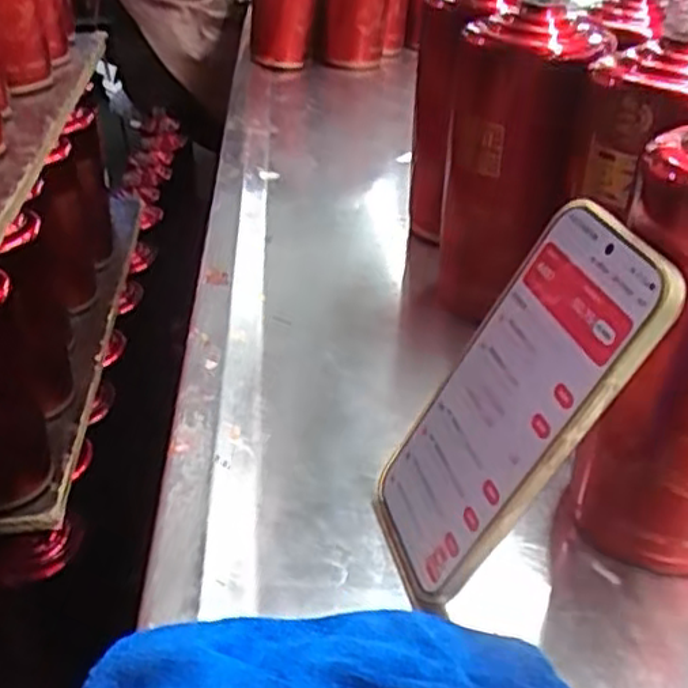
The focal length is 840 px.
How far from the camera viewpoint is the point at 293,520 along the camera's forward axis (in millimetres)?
379

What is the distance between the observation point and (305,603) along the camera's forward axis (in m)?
0.343

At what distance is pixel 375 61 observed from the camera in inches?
40.74

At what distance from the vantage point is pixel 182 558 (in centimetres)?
35.2

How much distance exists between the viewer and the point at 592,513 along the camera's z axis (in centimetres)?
36.2

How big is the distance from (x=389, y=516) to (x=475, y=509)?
2.27 inches

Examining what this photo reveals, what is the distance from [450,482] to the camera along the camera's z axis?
1.138 feet

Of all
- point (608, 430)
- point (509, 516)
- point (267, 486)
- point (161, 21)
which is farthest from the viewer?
point (161, 21)

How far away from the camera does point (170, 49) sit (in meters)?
1.416

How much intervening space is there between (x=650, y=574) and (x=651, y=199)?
16.2 cm

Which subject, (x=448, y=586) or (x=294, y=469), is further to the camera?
(x=294, y=469)

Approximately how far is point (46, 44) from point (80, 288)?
0.737 feet

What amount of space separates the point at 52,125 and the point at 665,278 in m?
0.544

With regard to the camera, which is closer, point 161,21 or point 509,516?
point 509,516

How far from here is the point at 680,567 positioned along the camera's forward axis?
1.180ft

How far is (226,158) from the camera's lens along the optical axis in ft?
2.452

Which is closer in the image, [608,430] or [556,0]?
[608,430]

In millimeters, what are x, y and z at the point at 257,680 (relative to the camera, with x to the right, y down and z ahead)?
(-29, 111, 273)

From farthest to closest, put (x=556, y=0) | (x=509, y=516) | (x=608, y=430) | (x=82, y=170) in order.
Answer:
1. (x=82, y=170)
2. (x=556, y=0)
3. (x=608, y=430)
4. (x=509, y=516)

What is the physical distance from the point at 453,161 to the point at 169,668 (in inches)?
13.29

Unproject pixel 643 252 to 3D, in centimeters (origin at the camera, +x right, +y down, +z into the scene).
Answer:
(10.3, -3.1, 29.2)

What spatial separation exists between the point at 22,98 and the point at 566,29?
0.478 m

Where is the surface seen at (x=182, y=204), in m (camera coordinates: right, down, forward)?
(-0.293, -0.253, 1.509)
